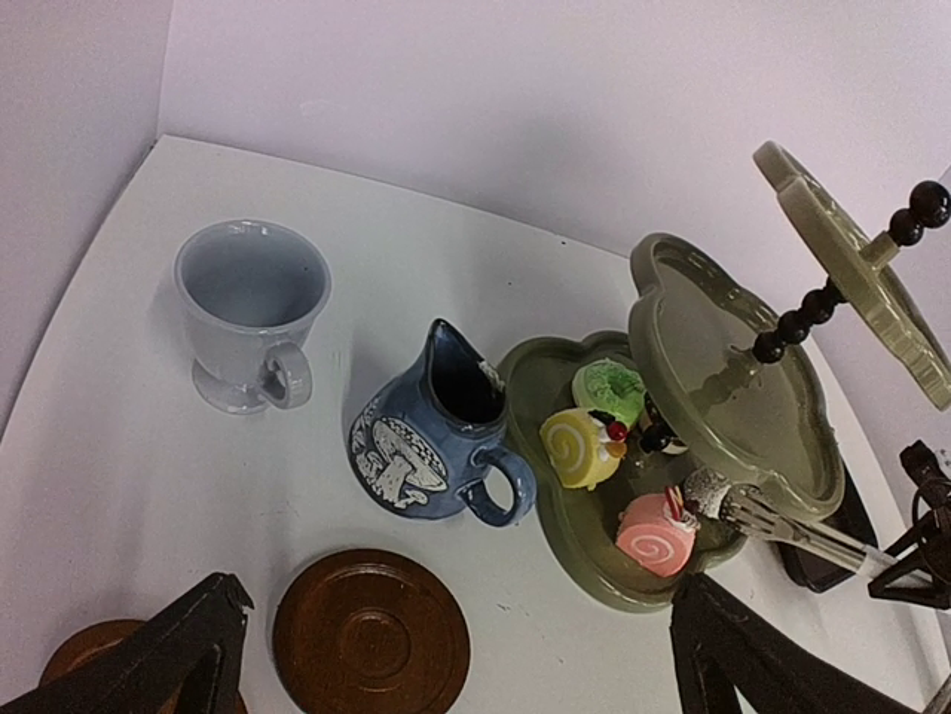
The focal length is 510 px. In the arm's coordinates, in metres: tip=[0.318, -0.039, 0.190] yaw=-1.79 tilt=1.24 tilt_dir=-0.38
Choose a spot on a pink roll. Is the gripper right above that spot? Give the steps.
Pink roll: at (659, 542)
Spot straight below the gripper: (315, 680)
Gap right in the picture ≈ 0.220 m
Gap up in the picture ≈ 0.100 m
Picture right, in the arm's axes = (cos(yaw), sin(yaw)) = (cos(-1.79), sin(-1.79)) = (-0.217, -0.976)
Picture up, in the arm's axes = (-sin(yaw), cos(yaw)) = (0.976, -0.217)
Move = gap right · picture right + gap up · picture up = 0.220 · (-0.217, -0.976) + 0.100 · (0.976, -0.217) = (0.050, -0.236) m
Goal = tip + move = (0.318, -0.039) + (0.050, -0.236) = (0.368, -0.275) m
Length of the move = √(0.050² + (-0.236)²) = 0.241 m
Lined up (within 0.02 m)? 0.241 ≥ 0.02, so no
